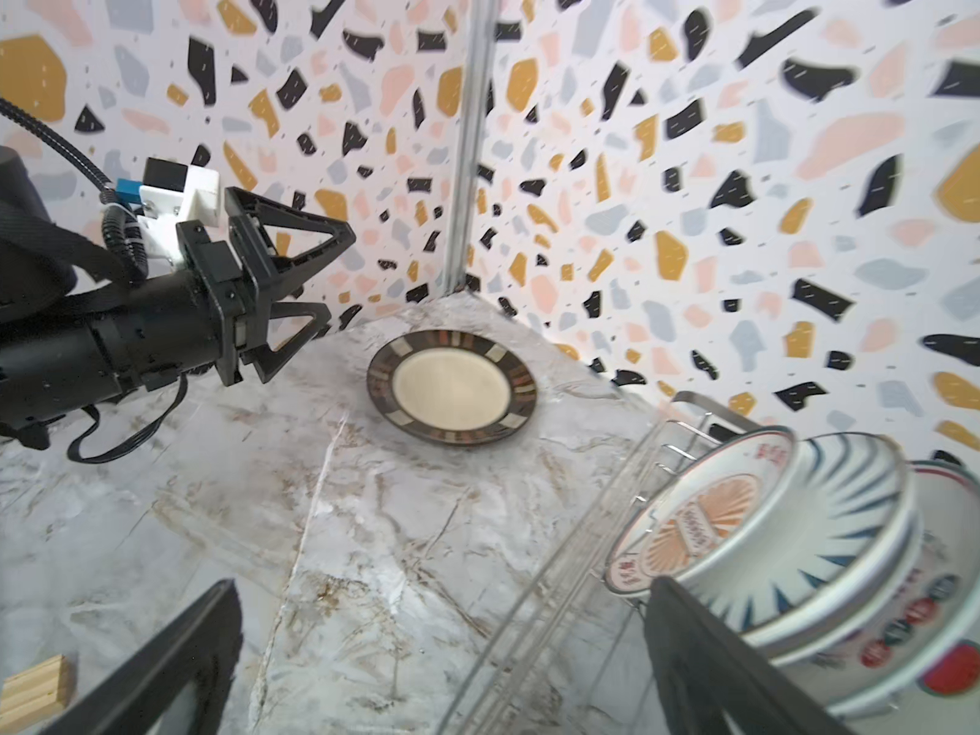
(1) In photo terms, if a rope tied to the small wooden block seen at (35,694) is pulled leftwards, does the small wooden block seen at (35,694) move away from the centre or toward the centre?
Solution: away from the centre
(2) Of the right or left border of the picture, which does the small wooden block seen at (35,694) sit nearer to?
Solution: left
